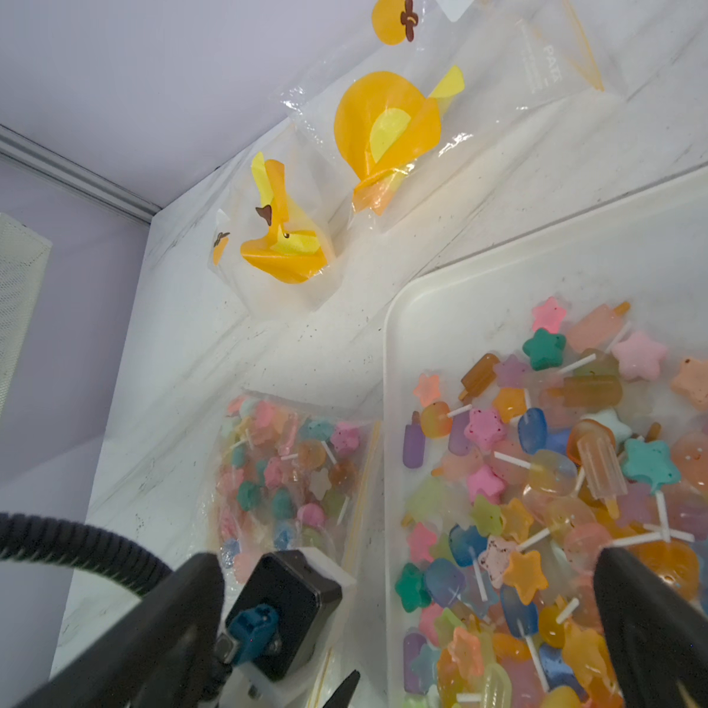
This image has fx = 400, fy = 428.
How far are you from the bag at (286, 478)? Measure from the fingertips. Answer: It's 0.25 m.
